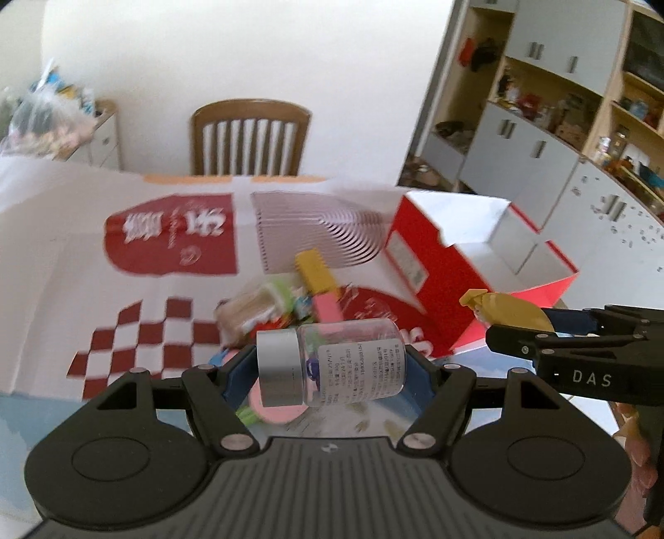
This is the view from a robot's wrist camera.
farther item, the point at column 200, row 171 vs the point at column 442, row 95 ... The point at column 442, row 95
the point at column 115, row 174 to the point at column 91, row 302 depth separation ... 21.5 centimeters
the point at column 435, row 51 camera range ... 104.2 centimeters
3D dist the point at column 442, row 95 to the point at column 490, row 121 ... 75.7 centimeters
camera depth of the point at column 294, row 17 ... 83.4 centimeters
the point at column 490, row 121 depth from viewpoint ... 209.9 centimeters
